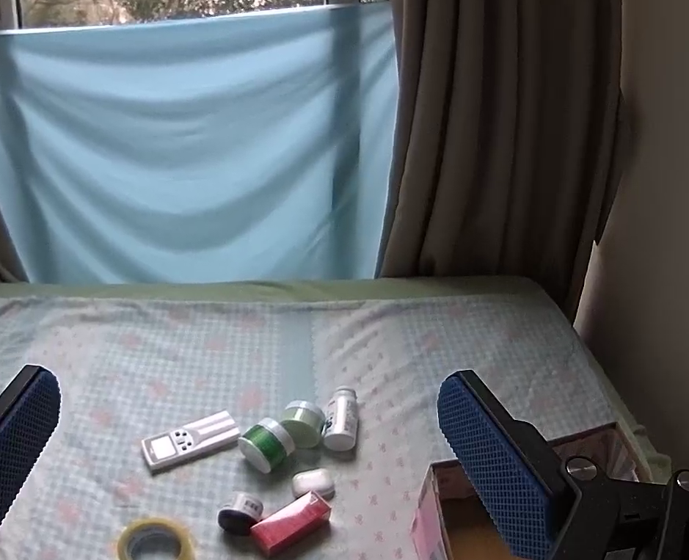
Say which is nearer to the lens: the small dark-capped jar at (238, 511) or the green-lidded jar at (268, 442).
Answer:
Checking the small dark-capped jar at (238, 511) against the green-lidded jar at (268, 442), the one with less depth is the small dark-capped jar.
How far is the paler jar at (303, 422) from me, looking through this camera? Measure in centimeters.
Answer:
Looking through the camera, the paler jar at (303, 422) is about 65 cm away.
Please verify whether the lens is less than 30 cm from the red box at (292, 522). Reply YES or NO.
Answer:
NO
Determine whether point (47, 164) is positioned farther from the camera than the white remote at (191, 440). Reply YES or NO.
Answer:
YES
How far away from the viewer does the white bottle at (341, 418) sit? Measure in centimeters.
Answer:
In camera coordinates, the white bottle at (341, 418) has a depth of 69 cm.
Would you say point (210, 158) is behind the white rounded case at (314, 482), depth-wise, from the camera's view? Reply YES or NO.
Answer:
YES
